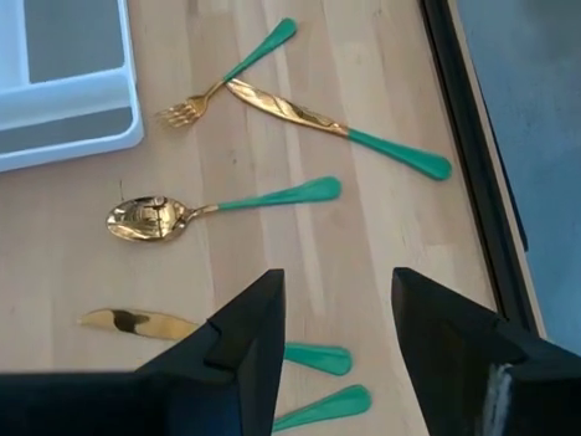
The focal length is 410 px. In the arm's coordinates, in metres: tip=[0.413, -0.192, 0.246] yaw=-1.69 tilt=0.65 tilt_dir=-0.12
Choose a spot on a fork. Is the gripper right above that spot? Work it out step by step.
Fork: at (180, 116)
Going straight down, the gripper lands at: (314, 327)
Gap right in the picture ≈ -0.126 m
Gap up in the picture ≈ 0.192 m
Picture right, in the arm's axes = (cos(yaw), sin(yaw)) = (cos(-1.69), sin(-1.69)) = (-0.119, -0.993)
Picture up, in the arm's axes = (-sin(yaw), cos(yaw)) = (0.993, -0.119)
Move = gap right × picture right + gap up × picture up = -0.126 × (-0.119, -0.993) + 0.192 × (0.993, -0.119) = (0.206, 0.102) m
New position = tip + move = (0.413, -0.192) + (0.206, 0.102) = (0.619, -0.090) m
Distance to move = √(0.206² + 0.102²) = 0.230 m
Lined up (within 0.02 m)? 0.230 ≥ 0.02, so no
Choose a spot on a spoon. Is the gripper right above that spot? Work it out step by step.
Spoon: at (149, 218)
Going straight down, the gripper lands at: (314, 327)
Gap right in the picture ≈ -0.143 m
Gap up in the picture ≈ 0.090 m
Picture right, in the arm's axes = (cos(yaw), sin(yaw)) = (cos(-1.69), sin(-1.69)) = (-0.119, -0.993)
Picture up, in the arm's axes = (-sin(yaw), cos(yaw)) = (0.993, -0.119)
Move = gap right × picture right + gap up × picture up = -0.143 × (-0.119, -0.993) + 0.090 × (0.993, -0.119) = (0.106, 0.131) m
New position = tip + move = (0.413, -0.192) + (0.106, 0.131) = (0.519, -0.061) m
Distance to move = √(0.106² + 0.131²) = 0.169 m
Lined up (within 0.02 m)? 0.169 ≥ 0.02, so no
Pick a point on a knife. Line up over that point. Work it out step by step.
Knife: at (425, 162)
Going straight down, the gripper lands at: (314, 327)
Gap right in the picture ≈ 0.103 m
Gap up in the picture ≈ 0.146 m
Picture right, in the arm's axes = (cos(yaw), sin(yaw)) = (cos(-1.69), sin(-1.69)) = (-0.119, -0.993)
Picture up, in the arm's axes = (-sin(yaw), cos(yaw)) = (0.993, -0.119)
Move = gap right × picture right + gap up × picture up = 0.103 × (-0.119, -0.993) + 0.146 × (0.993, -0.119) = (0.133, -0.120) m
New position = tip + move = (0.413, -0.192) + (0.133, -0.120) = (0.546, -0.312) m
Distance to move = √(0.133² + (-0.120)²) = 0.179 m
Lined up to begin with (within 0.02 m)? 0.179 ≥ 0.02, so no
